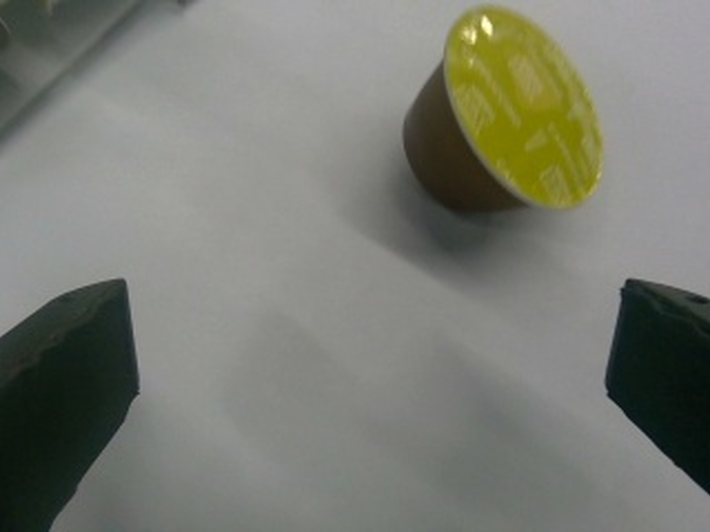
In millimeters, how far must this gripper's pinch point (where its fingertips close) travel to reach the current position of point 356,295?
19

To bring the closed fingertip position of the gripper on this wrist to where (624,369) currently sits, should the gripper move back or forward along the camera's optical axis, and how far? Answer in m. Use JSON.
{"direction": "back", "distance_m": 0.027}

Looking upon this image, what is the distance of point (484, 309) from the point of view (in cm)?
13.4

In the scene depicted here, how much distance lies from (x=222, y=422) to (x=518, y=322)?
8.1 cm

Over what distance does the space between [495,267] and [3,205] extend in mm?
142

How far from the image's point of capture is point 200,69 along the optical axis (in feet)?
0.516

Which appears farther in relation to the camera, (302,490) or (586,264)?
(586,264)

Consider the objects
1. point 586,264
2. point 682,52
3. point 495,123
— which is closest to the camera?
point 495,123

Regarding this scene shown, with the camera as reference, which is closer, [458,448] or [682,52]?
[458,448]

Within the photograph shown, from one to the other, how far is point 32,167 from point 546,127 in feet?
0.470

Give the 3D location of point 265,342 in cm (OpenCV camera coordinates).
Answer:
(-2.3, 2.0, 12.4)

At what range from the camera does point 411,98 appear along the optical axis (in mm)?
161

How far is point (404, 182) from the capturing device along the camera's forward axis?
0.483ft

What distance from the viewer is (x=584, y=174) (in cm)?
12.3

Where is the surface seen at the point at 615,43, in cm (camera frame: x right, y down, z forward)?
(9.4, -8.1, 17.9)

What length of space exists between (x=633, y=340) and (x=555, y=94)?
0.223 ft

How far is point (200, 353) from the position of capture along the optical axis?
0.121 meters

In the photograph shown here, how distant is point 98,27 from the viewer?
6.33 inches

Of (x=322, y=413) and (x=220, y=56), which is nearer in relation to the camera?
(x=322, y=413)

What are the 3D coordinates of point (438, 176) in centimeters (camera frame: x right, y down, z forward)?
(2.1, -2.3, 12.5)

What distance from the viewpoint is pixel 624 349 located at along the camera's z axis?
8.5cm

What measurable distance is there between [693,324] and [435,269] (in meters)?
0.070

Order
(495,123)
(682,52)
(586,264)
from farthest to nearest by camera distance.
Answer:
(682,52), (586,264), (495,123)

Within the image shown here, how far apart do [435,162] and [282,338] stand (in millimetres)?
59

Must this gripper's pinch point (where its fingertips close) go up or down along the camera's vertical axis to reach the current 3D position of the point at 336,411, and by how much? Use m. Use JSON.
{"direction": "down", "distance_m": 0.029}

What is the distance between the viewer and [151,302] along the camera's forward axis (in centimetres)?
12.5

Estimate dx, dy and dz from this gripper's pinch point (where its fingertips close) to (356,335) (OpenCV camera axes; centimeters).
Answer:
(-0.2, 1.2, 1.4)
